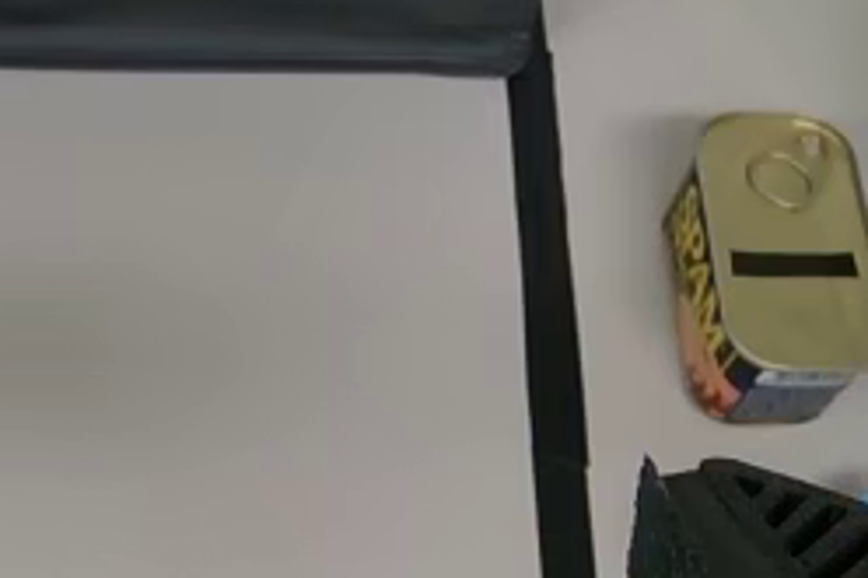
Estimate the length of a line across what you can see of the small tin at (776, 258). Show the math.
Actual span ≈ 10.9 cm
Opposite edges: (759, 114), (796, 420)
Span in the image = sqrt((796 - 759)^2 + (420 - 114)^2) = 308 px
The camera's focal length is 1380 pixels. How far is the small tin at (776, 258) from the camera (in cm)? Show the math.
Distance from the camera = focal length * actual span / span in the image = 1380 * 10.9 / 308 = 48.8 cm
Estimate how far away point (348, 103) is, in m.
0.54
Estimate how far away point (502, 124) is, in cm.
53.5
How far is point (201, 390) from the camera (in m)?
0.48
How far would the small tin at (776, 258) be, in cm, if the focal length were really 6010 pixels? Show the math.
Distance from the camera = focal length * actual span / span in the image = 6010 * 10.9 / 308 = 212.7 cm
